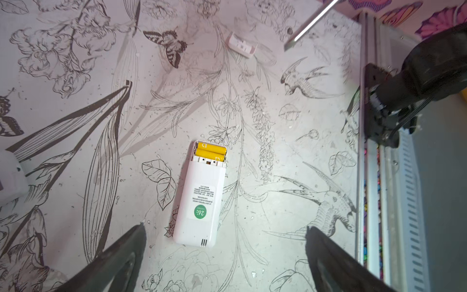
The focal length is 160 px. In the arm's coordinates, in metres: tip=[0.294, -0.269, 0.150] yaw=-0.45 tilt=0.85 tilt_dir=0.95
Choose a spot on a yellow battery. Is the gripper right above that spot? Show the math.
Yellow battery: at (203, 153)
Spot straight below the gripper: (204, 223)
Error right in the picture ≈ -0.004 m
Error up in the picture ≈ 0.086 m
Picture right, in the arm's axes = (cos(yaw), sin(yaw)) = (cos(-0.45), sin(-0.45)) = (0.900, -0.435)
Picture up, in the arm's axes = (-sin(yaw), cos(yaw)) = (0.435, 0.900)
Move = error right × picture right + error up × picture up = -0.004 × (0.900, -0.435) + 0.086 × (0.435, 0.900) = (0.034, 0.079) m
Target = tip + move = (0.294, -0.269) + (0.034, 0.079) = (0.328, -0.190) m
Length of the move = √(0.034² + 0.079²) = 0.086 m
Lined up (within 0.02 m)? 0.086 ≥ 0.02, so no
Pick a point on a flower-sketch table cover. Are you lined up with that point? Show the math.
Flower-sketch table cover: at (125, 80)
Spot straight below the gripper: (204, 223)
Error right in the picture ≈ -0.129 m
Error up in the picture ≈ 0.196 m
Picture right, in the arm's axes = (cos(yaw), sin(yaw)) = (cos(-0.45), sin(-0.45)) = (0.900, -0.435)
Picture up, in the arm's axes = (-sin(yaw), cos(yaw)) = (0.435, 0.900)
Move = error right × picture right + error up × picture up = -0.129 × (0.900, -0.435) + 0.196 × (0.435, 0.900) = (-0.031, 0.233) m
Target = tip + move = (0.294, -0.269) + (-0.031, 0.233) = (0.263, -0.036) m
Length of the move = √((-0.031)² + 0.233²) = 0.235 m
Lined up (within 0.02 m)? 0.235 ≥ 0.02, so no
